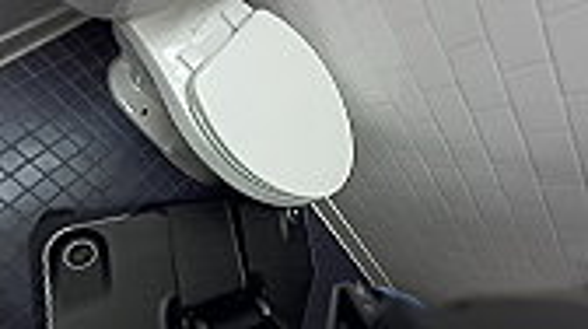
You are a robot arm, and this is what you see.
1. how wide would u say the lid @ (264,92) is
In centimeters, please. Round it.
Looks like 41 centimeters.
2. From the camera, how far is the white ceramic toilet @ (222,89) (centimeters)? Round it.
The depth is 60 centimeters.
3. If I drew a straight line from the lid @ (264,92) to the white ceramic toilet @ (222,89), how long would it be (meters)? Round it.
roughly 0.10 meters
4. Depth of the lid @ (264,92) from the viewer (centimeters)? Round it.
Its depth is about 66 centimeters.
